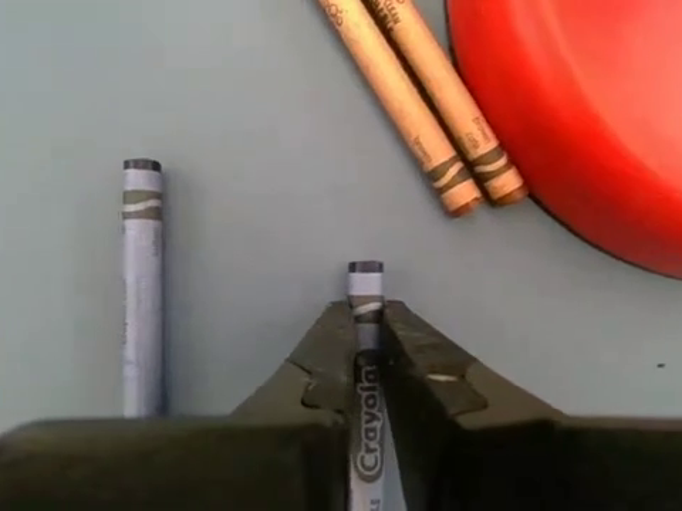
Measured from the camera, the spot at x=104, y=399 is 101 millimeters away.
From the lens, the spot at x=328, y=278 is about 111 millimeters away.
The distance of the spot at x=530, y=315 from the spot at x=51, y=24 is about 135 millimeters.
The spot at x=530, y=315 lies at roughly 117 millimeters from the camera.
